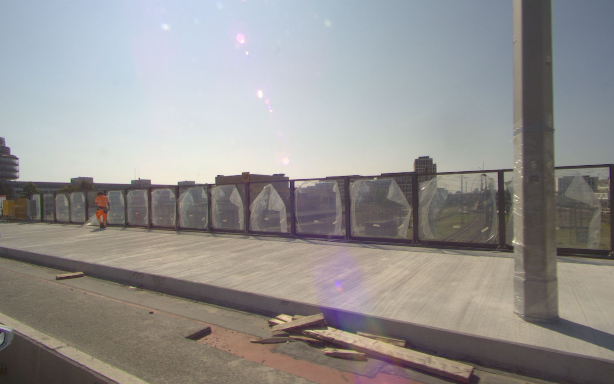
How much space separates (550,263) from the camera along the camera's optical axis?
11.6ft

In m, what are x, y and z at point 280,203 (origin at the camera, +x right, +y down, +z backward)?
(-0.91, 0.38, -11.22)

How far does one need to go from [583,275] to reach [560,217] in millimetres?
2611

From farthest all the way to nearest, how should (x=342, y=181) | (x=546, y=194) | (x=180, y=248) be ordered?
1. (x=342, y=181)
2. (x=180, y=248)
3. (x=546, y=194)

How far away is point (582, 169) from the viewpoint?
7052 millimetres

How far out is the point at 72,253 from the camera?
8675 mm

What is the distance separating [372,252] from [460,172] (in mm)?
2987

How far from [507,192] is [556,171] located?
457cm

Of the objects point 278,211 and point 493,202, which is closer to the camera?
point 493,202

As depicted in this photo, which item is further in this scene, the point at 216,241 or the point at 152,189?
the point at 152,189

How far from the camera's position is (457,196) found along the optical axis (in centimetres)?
829

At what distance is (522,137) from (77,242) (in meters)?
12.4

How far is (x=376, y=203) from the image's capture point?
944 cm

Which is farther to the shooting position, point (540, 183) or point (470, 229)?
point (470, 229)

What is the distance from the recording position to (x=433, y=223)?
28.1 ft

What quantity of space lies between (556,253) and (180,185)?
43.9 ft

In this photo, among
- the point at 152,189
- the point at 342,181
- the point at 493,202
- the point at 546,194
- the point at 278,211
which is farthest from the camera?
the point at 152,189

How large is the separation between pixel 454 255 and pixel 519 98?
168 inches

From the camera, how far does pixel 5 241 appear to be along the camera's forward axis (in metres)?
11.6

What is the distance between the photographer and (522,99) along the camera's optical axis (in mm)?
3756

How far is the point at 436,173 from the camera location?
861cm

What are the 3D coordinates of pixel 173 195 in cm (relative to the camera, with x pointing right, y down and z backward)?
(-577, 16, -1431)

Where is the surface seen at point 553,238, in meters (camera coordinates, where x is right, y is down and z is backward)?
(2.67, 0.48, -3.57)
